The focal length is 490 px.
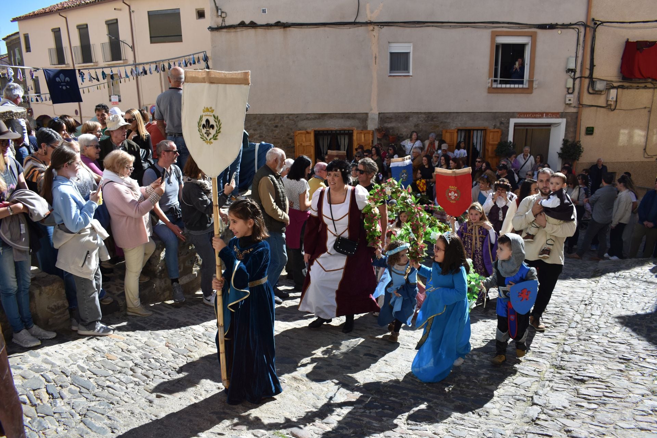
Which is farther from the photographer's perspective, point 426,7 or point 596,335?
point 426,7

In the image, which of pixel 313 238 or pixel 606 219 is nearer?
pixel 313 238

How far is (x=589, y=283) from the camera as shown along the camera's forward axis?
335 inches

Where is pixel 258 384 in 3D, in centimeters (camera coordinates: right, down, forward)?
(-60, 143, 418)

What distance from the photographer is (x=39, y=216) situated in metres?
4.56

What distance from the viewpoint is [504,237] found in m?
5.12

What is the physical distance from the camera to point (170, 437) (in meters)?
3.71

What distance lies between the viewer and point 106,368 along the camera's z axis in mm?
4504

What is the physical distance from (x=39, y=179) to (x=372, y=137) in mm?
12357

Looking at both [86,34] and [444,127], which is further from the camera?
[86,34]

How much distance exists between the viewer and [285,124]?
16.7m

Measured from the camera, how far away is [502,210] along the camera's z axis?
732 cm

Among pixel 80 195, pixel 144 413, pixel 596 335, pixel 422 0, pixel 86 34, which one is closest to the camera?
pixel 144 413

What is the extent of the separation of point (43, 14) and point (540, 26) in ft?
86.9

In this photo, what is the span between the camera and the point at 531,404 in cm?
448

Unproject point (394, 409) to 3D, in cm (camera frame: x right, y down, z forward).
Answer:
(58, 169, 433)

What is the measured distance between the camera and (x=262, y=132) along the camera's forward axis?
16734mm

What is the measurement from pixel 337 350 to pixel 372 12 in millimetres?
13455

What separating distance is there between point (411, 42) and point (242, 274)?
14169mm

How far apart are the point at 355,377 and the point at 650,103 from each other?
17.5m

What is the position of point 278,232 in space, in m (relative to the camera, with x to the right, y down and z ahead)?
(-0.65, 0.18, 6.34)

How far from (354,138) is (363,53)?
2.81 metres

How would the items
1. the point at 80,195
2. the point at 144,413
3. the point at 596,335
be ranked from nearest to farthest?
the point at 144,413
the point at 80,195
the point at 596,335
